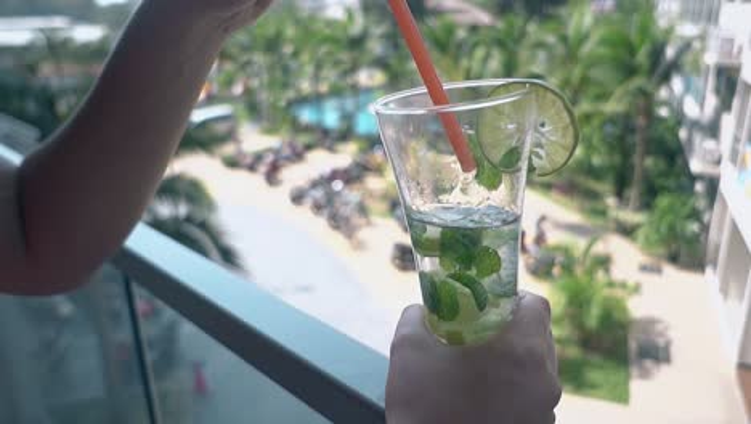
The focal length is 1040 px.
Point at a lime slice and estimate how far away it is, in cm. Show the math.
Location: (543, 124)
Edges: (477, 126), (578, 130)
Apparent span = √((578 - 477)² + (130 - 126)²) = 101 px
True span ≈ 5.3 cm
Depth = focal length × true span / apparent span = 1040 × 5.3 / 101 = 54.6 cm
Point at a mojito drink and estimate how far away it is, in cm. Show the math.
Location: (474, 198)
Edges: (451, 342), (487, 82)
Apparent span = √((487 - 451)² + (342 - 82)²) = 262 px
True span ≈ 13.7 cm
Depth = focal length × true span / apparent span = 1040 × 13.7 / 262 = 54.4 cm
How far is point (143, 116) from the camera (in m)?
0.631
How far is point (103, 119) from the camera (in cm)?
63.6
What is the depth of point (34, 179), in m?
0.649
